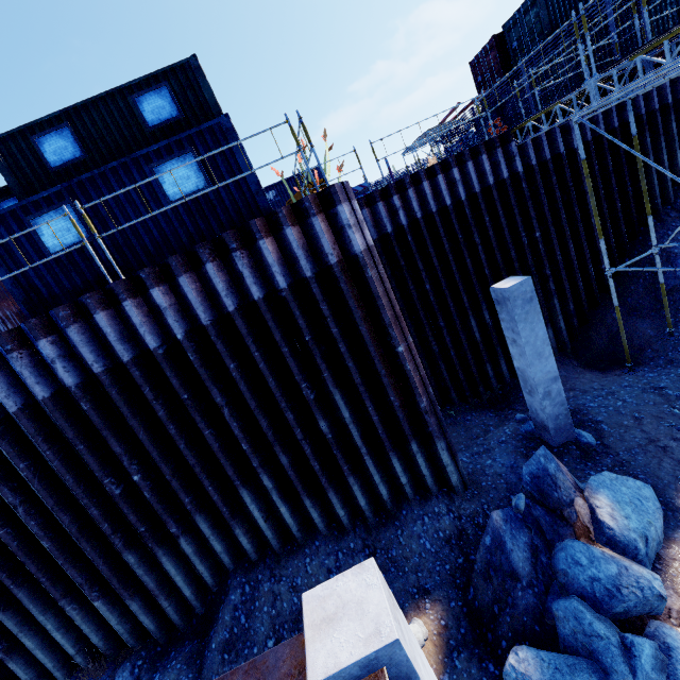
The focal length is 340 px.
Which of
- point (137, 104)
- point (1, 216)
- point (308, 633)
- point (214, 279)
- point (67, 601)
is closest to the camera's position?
point (308, 633)

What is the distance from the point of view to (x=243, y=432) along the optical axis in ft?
21.4

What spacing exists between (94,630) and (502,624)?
25.5 ft

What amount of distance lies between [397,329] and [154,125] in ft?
29.6

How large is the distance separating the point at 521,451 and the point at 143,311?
29.5 ft

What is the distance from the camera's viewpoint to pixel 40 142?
916 centimetres

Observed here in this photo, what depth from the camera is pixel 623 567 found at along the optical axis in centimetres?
480

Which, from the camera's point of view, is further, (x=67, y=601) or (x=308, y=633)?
(x=67, y=601)

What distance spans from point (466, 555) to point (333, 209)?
23.2ft

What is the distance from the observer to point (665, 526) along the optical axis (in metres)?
5.88

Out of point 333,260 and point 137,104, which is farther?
point 137,104

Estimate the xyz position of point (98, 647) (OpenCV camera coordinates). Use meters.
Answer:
(-4.90, 6.23, 6.89)

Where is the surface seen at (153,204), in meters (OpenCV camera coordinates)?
(-4.21, -3.06, 7.68)

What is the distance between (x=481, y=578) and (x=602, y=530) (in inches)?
81.4

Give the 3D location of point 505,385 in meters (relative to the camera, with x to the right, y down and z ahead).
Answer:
(5.79, 1.58, 11.91)

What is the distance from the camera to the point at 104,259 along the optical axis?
774 centimetres

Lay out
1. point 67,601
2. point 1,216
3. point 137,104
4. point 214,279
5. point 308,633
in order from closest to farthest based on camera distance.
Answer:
point 308,633 → point 214,279 → point 67,601 → point 1,216 → point 137,104

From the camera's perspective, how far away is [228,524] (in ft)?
22.4

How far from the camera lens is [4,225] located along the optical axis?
7.33 metres

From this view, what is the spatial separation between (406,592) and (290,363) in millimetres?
4861

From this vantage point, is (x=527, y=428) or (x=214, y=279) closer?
(x=214, y=279)

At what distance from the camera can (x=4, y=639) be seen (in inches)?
261

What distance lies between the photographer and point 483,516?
7.24 m
